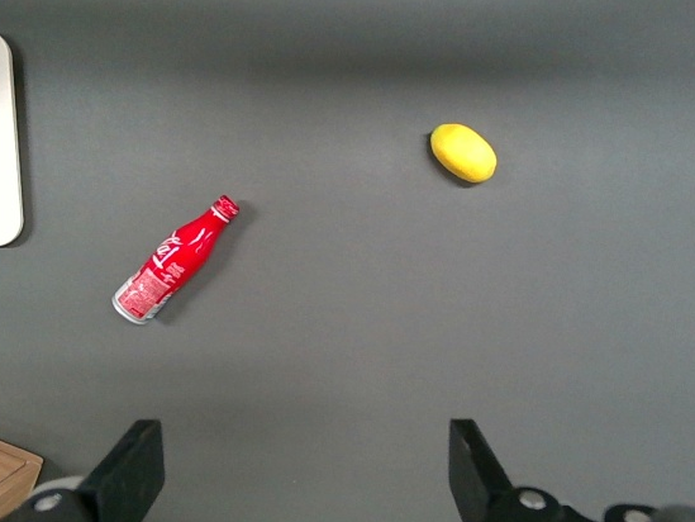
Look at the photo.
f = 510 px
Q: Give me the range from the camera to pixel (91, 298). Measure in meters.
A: 0.586 m.
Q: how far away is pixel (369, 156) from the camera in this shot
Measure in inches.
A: 22.9 in.
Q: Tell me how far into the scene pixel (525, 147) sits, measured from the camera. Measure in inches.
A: 23.1 in.
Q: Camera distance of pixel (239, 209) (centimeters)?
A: 58.2 cm.
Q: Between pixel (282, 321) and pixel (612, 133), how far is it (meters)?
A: 0.440 m.
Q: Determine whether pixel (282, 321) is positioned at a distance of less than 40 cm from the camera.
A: No.
